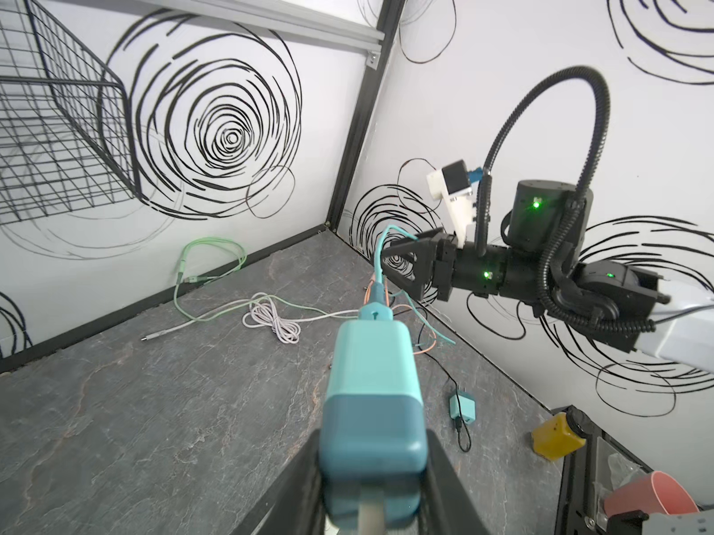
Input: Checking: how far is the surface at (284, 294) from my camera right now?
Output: 62.7 centimeters
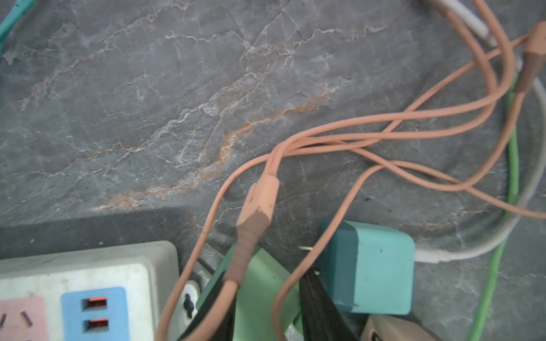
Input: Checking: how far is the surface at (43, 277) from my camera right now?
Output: 9.7 centimeters
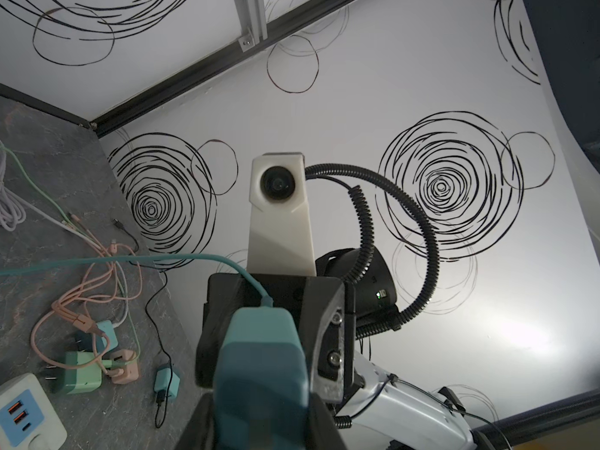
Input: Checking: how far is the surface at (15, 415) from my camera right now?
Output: 22.1 centimeters
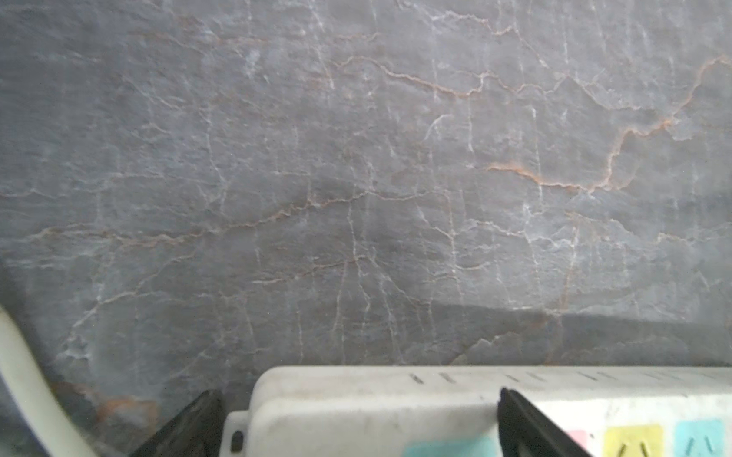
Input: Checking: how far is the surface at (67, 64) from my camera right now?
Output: 9.3 centimeters
